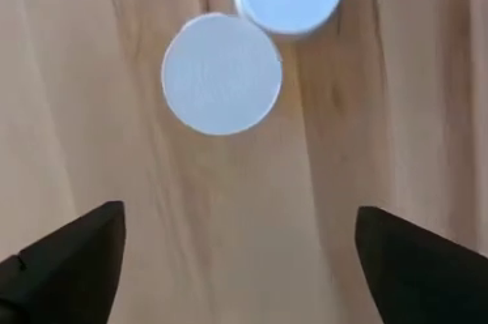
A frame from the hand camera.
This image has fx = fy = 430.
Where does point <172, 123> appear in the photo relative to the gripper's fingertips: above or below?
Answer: above
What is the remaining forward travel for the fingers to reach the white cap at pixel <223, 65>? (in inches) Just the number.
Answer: 2.4
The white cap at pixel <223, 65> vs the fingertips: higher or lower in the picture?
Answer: higher
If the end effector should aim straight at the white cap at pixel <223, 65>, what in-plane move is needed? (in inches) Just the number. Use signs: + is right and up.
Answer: (-0.2, 1.3)
